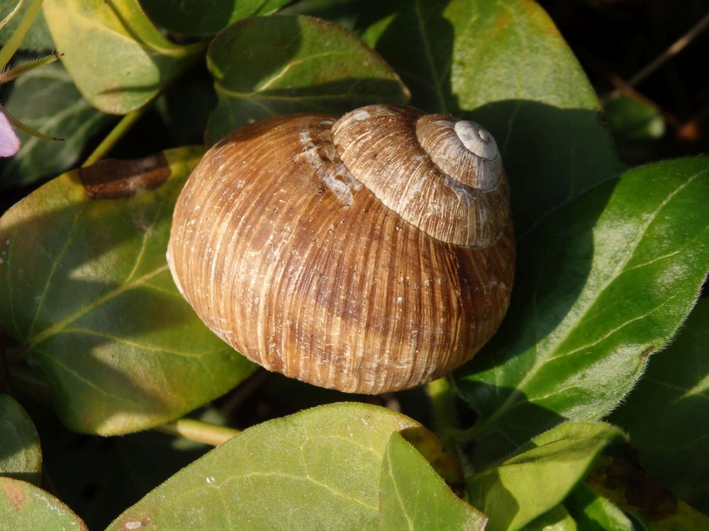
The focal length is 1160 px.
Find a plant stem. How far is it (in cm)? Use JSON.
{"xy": [198, 431], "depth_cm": 13.9}
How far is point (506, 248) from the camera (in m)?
0.129
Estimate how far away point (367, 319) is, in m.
0.120
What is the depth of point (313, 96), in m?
0.140
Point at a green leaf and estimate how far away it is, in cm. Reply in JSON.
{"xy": [293, 71], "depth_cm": 13.8}
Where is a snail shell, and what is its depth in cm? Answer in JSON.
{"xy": [349, 246], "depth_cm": 12.0}
